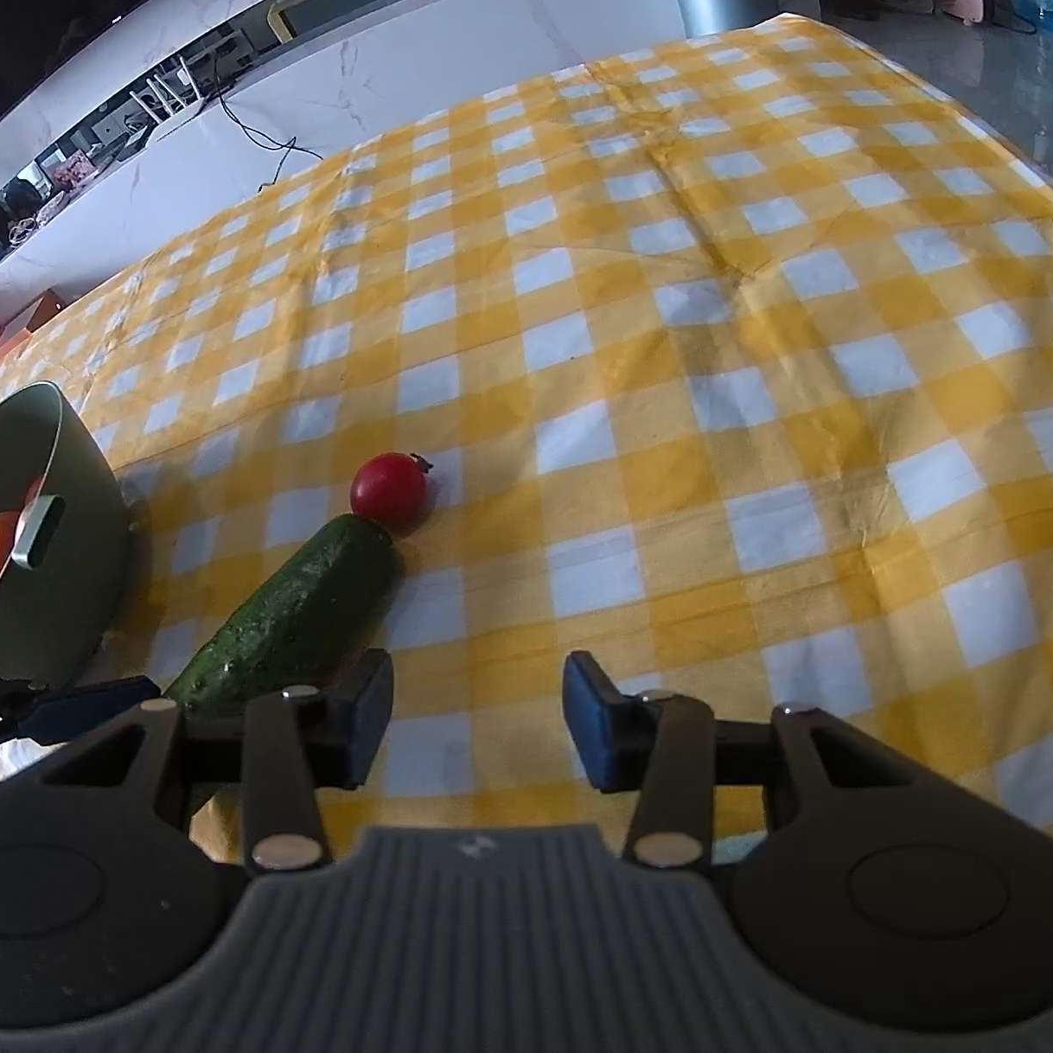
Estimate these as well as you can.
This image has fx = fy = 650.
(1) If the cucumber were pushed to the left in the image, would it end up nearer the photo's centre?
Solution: no
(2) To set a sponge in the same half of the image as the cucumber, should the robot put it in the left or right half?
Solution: left
